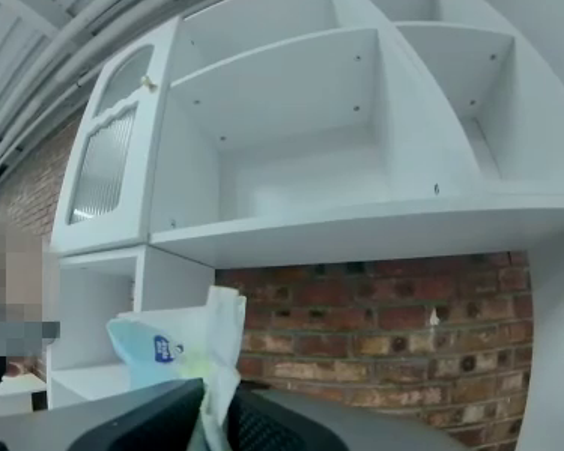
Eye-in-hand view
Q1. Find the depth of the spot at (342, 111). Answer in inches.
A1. 20.2

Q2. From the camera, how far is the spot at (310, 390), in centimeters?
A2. 44.7

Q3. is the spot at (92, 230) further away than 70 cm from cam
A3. no

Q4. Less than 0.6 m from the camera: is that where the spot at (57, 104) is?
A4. no

